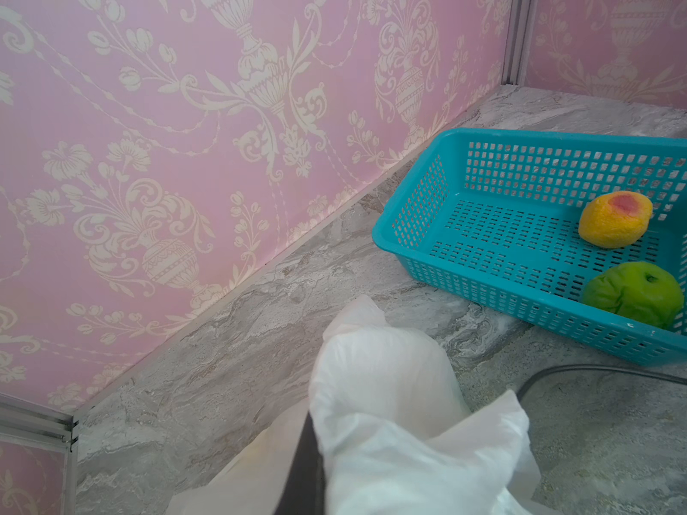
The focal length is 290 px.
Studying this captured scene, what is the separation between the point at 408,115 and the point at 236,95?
15.09 inches

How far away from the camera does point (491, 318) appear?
402mm

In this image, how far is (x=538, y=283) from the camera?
1.384 feet

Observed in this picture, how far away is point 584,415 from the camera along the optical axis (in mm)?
318

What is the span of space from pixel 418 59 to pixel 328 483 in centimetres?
69.4

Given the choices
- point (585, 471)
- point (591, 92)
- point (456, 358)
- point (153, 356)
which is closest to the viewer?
point (585, 471)

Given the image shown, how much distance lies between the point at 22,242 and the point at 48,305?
101 millimetres

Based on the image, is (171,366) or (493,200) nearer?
(171,366)

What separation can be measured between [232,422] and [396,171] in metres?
0.554

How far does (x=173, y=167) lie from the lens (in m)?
0.417

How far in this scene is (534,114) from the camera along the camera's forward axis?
64.7 cm

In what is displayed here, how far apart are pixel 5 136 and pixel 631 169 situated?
0.776 metres

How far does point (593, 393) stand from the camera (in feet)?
1.076

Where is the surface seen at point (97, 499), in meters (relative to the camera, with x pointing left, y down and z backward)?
(0.344, 0.316, -0.386)

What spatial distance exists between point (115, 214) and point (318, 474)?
1.577 feet

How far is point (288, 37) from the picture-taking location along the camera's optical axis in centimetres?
42.8

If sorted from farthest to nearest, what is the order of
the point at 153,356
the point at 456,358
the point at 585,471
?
the point at 153,356 → the point at 456,358 → the point at 585,471

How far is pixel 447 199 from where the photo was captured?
0.555 metres

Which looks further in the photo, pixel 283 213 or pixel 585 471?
pixel 283 213

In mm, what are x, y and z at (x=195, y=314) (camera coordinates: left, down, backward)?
(297, 106, -561)

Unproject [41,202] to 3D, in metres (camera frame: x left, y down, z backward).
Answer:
(0.388, -0.066, -0.346)

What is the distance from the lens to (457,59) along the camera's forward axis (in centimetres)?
65.7

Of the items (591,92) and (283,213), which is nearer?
(283,213)
